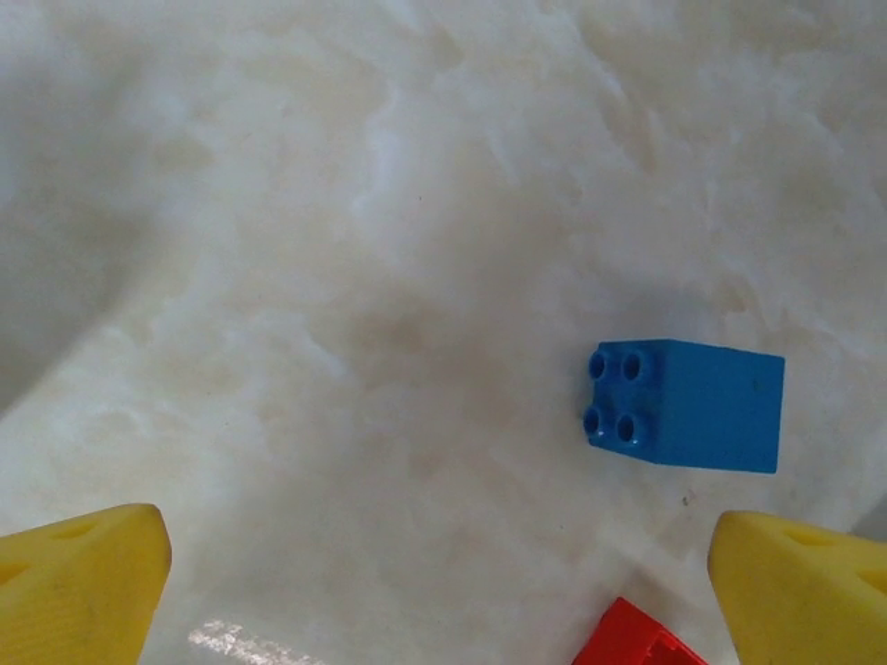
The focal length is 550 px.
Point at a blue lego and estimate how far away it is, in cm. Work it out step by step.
Location: (675, 402)
Edges: (678, 464), (689, 342)
Size in pixels = √((689 − 678)² + (464 − 342)²) = 122 px
Actual size ≈ 3.1 cm
Distance from the camera = focal length × actual size / size in pixels = 550 × 3.1 / 122 = 14.0 cm
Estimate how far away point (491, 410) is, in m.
0.157
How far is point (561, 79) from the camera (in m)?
0.167
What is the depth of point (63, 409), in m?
0.128
